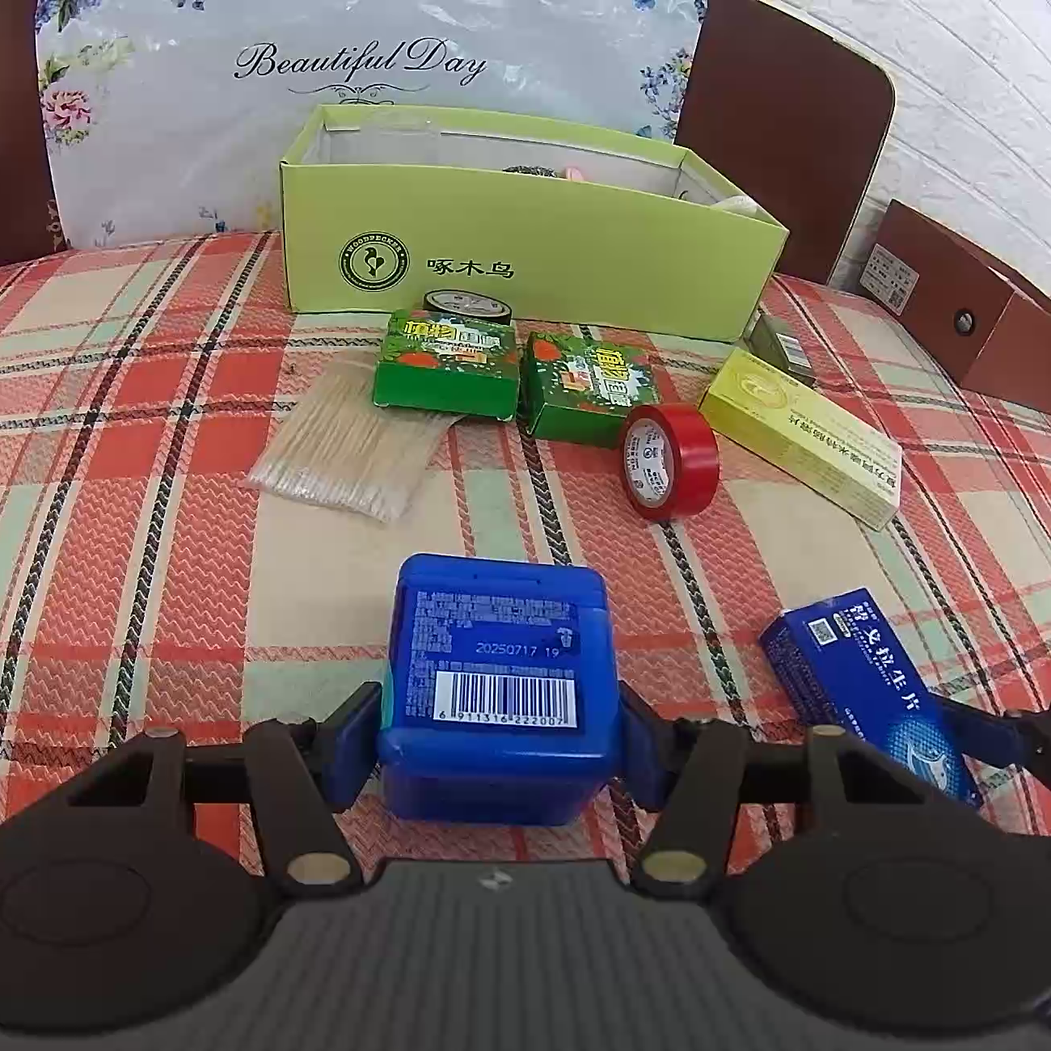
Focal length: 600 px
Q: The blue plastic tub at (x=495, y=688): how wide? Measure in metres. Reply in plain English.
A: To grasp the blue plastic tub at (x=495, y=688), the gripper must open about 0.050 metres.
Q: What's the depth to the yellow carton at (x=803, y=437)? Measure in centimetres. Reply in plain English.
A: The yellow carton at (x=803, y=437) has a depth from the camera of 27.2 centimetres.
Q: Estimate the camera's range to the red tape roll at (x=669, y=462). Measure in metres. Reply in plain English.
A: The camera is separated from the red tape roll at (x=669, y=462) by 0.219 metres.
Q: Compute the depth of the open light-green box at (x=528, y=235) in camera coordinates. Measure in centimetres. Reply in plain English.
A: The open light-green box at (x=528, y=235) appears at a camera distance of 27.8 centimetres.
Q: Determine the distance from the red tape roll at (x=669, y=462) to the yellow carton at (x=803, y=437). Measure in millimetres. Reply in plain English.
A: A string stretched from the red tape roll at (x=669, y=462) to the yellow carton at (x=803, y=437) would measure 107 millimetres.
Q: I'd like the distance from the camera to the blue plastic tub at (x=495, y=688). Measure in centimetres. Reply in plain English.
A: The blue plastic tub at (x=495, y=688) appears at a camera distance of 12.5 centimetres.
